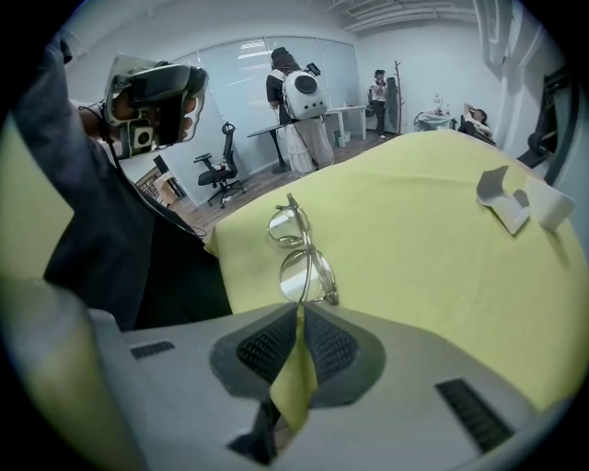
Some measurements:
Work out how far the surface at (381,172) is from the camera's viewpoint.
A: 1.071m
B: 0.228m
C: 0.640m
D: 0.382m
B

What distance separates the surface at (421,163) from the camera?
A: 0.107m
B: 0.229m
B

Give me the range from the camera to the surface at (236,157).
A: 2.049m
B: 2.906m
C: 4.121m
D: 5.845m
A

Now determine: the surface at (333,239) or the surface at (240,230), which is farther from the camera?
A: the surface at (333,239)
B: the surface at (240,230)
B

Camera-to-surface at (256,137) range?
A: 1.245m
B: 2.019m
B

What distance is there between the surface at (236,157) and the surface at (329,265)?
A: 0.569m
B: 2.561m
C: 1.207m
B

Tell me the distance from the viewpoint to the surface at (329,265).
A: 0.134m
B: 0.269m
A

